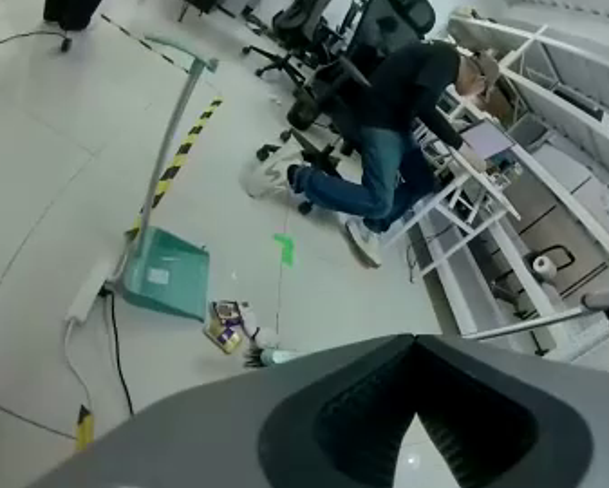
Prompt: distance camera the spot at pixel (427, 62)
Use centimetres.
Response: 94.4 centimetres

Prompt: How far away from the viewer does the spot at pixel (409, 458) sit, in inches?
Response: 33.4 inches

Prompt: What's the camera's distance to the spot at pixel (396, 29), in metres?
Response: 1.175 metres

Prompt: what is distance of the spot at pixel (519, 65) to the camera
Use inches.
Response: 59.6 inches

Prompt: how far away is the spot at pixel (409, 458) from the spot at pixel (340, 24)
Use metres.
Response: 3.988 metres

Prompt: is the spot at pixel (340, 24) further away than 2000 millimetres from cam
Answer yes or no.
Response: yes

